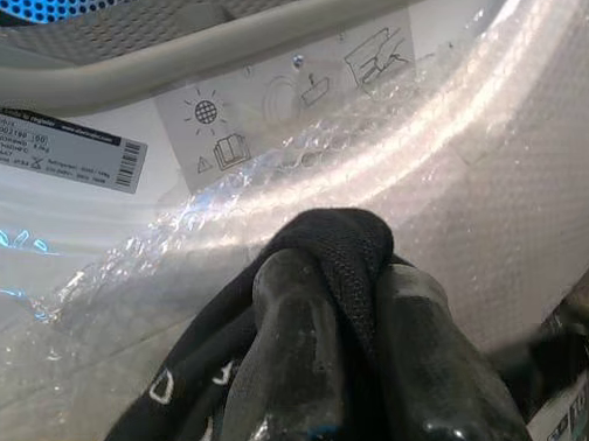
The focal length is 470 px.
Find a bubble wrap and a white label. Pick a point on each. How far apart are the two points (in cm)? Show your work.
Bubble wrap: at (489, 153), depth ~ 24.9 cm
White label: at (19, 139), depth ~ 16.4 cm
Difference across the image ~ 19.9 cm
Depth difference = 24.9 - 16.4 = 8.5 cm
Straight-line distance = sqrt(difference across the image**2 + depth difference**2) = sqrt(19.9**2 + 8.5**2) = 21.6 cm
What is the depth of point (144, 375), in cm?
18.4
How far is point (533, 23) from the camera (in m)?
0.260
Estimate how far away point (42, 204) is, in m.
0.169
